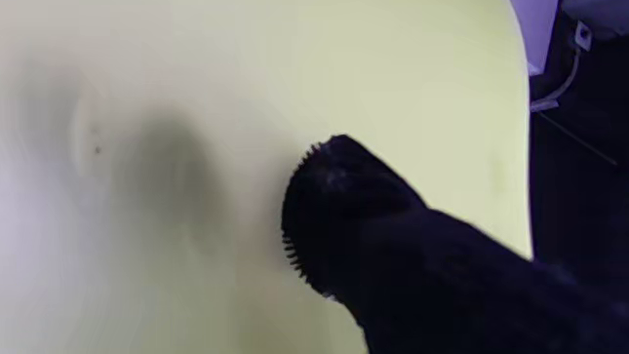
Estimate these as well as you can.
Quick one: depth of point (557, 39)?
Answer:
223.5 cm
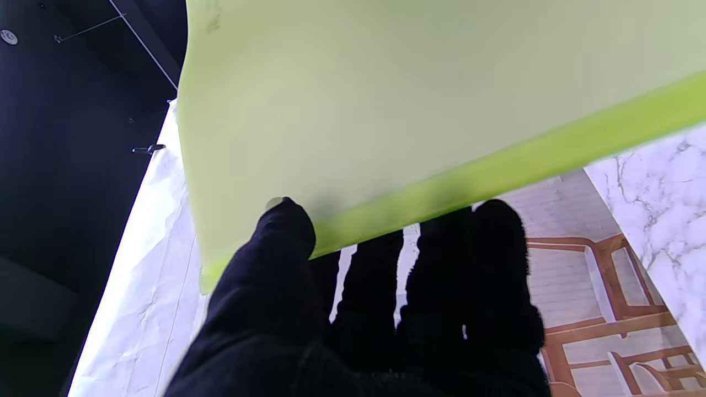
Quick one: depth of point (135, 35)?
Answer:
255.5 cm
